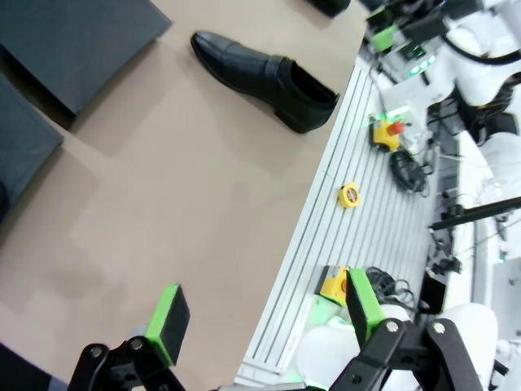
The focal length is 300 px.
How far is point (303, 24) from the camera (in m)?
0.623
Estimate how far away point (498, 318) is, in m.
0.892
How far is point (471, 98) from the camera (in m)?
0.645
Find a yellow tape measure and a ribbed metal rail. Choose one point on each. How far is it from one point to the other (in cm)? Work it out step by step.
Yellow tape measure: at (349, 195), depth ≈ 73.2 cm
Ribbed metal rail: at (326, 236), depth ≈ 69.5 cm
Gap across the image ≈ 12.2 cm
Depth gap = 73.2 − 69.5 = 3.7 cm
Straight-line distance = √(gap across the image² + depth gap²) = √(12.2² + 3.7²) = 12.7 cm
